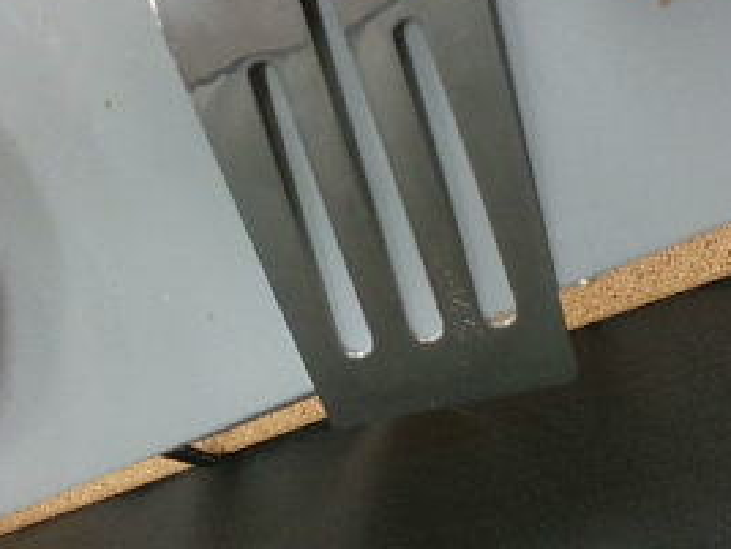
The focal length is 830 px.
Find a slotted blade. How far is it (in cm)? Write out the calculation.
Location: (328, 23)
Endpoints: (225, 170), (510, 96)
Size in pixels = sqrt((510 - 225)**2 + (170 - 96)**2) = 294 px
True size ~ 4.1 cm
Distance = focal length * true size / size in pixels = 830 * 4.1 / 294 = 11.6 cm
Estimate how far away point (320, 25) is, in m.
0.110
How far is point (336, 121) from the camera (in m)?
0.115
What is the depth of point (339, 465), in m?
0.387
